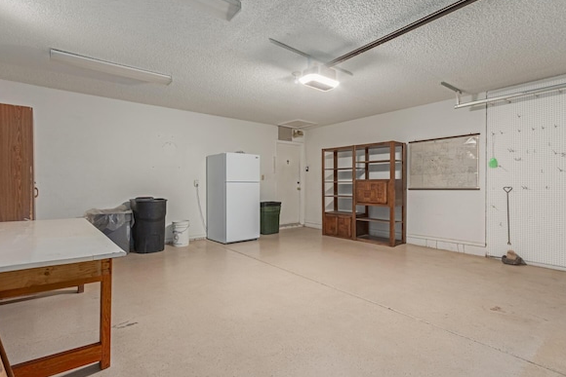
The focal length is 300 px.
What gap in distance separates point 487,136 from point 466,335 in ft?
11.3

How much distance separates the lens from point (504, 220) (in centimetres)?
434

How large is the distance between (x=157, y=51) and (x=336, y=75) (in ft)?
6.74

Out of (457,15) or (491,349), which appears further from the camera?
(457,15)

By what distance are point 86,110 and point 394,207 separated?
5.46 m

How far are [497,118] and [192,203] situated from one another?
5.38 metres

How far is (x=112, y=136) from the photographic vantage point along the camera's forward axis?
16.6 ft

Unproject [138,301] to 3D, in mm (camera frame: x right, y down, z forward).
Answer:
(-1382, 1083, 2833)

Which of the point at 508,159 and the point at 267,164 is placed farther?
the point at 267,164

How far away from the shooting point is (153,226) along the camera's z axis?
478 centimetres

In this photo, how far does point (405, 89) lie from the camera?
4.42 m

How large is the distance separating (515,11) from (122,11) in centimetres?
321

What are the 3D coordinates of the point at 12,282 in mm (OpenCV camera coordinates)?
(-1383, 485, 1527)

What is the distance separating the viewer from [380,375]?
1.74 m

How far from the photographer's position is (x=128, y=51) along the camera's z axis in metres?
3.22

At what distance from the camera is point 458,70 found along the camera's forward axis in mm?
3693

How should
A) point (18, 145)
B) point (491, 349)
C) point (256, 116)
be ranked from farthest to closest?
point (256, 116), point (18, 145), point (491, 349)

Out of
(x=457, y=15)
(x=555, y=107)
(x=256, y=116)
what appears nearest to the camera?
(x=457, y=15)

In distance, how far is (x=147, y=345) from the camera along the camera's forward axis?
207 centimetres

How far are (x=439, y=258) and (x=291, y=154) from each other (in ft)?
14.0

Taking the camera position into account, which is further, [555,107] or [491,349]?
[555,107]

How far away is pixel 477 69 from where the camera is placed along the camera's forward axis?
3.65 m

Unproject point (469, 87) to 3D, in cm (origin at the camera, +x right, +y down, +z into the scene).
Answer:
(271, -147, 429)
